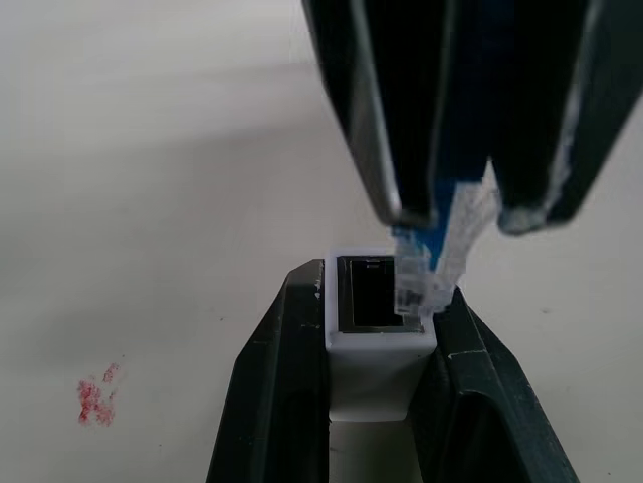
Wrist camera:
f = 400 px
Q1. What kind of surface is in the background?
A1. It is a plain, pale surface with a few small marks on it.

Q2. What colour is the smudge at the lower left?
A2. The smudge is red.

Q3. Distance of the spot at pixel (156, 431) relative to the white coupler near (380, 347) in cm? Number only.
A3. 6.3

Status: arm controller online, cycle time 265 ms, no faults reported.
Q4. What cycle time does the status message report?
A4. The reported cycle time is 265 ms.

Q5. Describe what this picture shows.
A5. Dark gripper jaws hold a small pale block with a square socket, while another dark gripper above holds a clear plastic plug with a blue part close to it.

